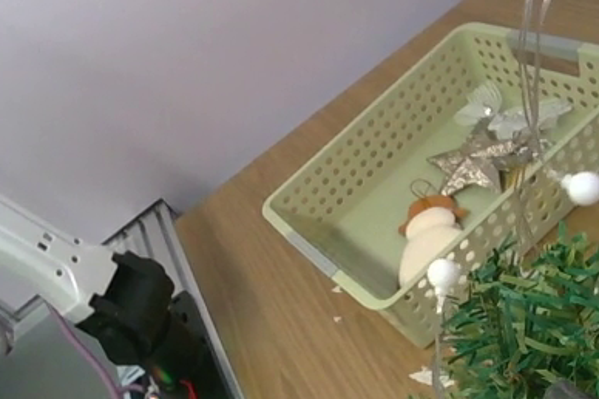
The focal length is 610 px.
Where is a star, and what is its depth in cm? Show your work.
Pixel: (477, 161)
Edges: (438, 191), (515, 139)
Span in the image = √((515 - 438)² + (191 - 139)²) = 93 px
Physical span ≈ 8.6 cm
Distance from the camera = focal length × physical span / span in the image = 610 × 8.6 / 93 = 56.4 cm
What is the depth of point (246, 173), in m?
0.825
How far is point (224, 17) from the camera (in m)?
0.779
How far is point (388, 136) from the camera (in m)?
0.639
